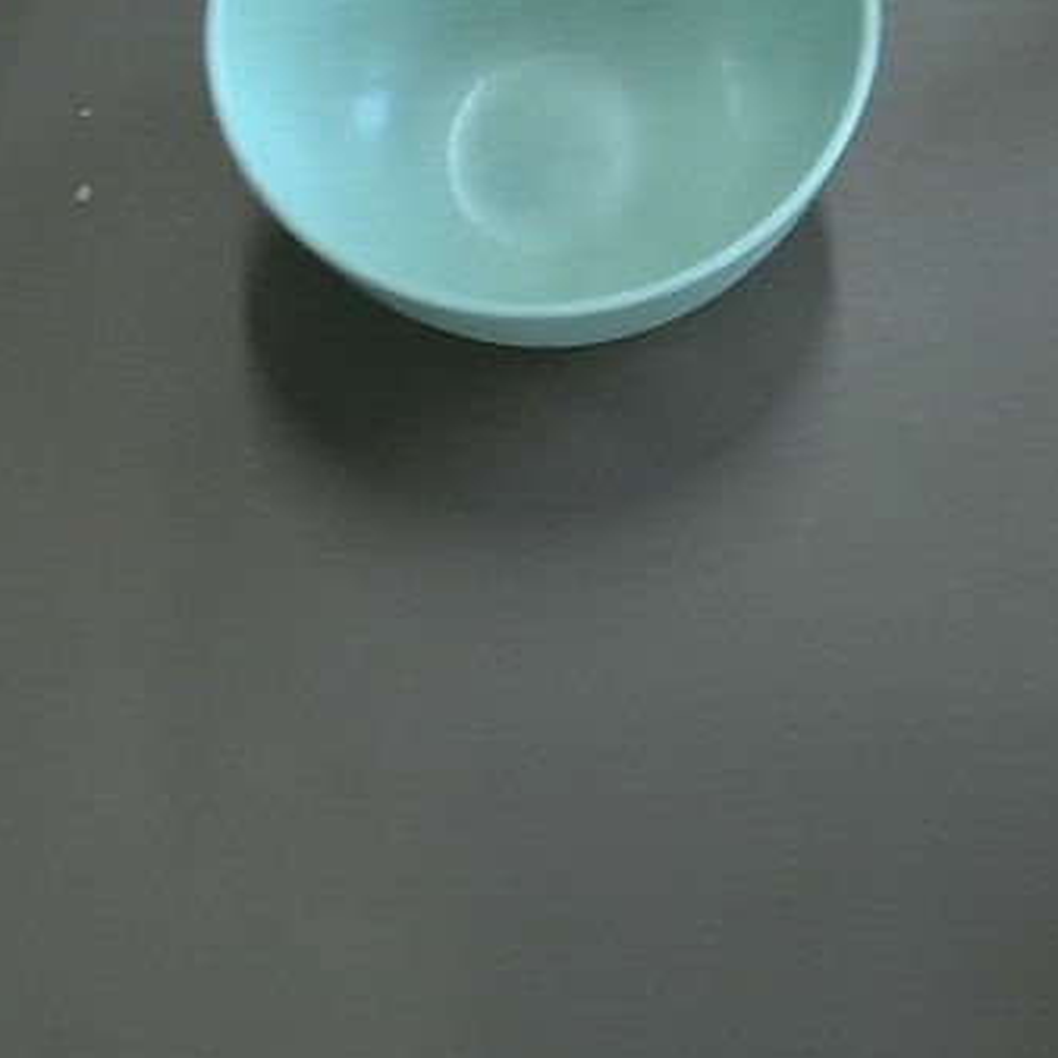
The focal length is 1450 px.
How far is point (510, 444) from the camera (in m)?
0.327
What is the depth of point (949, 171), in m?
0.339
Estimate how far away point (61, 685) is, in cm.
31.7
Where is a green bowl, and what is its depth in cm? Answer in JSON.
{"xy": [541, 83], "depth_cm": 33.5}
